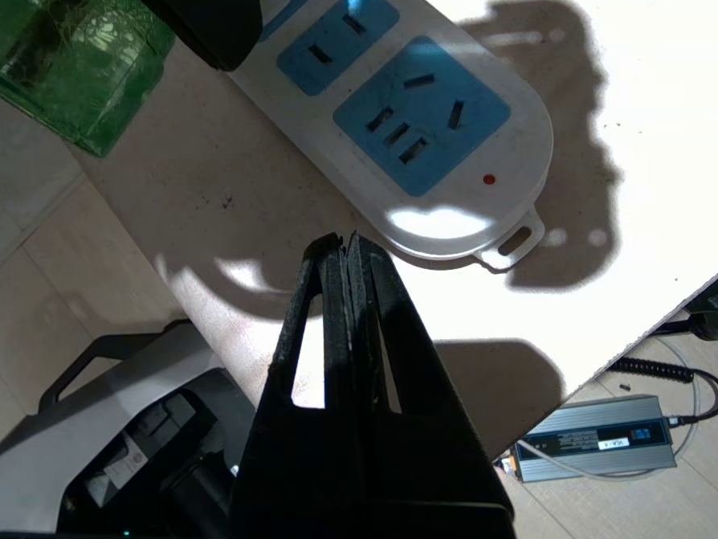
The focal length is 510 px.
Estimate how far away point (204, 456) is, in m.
0.740
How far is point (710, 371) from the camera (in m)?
0.786
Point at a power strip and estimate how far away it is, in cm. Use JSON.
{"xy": [405, 110], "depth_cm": 14.4}
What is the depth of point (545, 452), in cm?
80.2
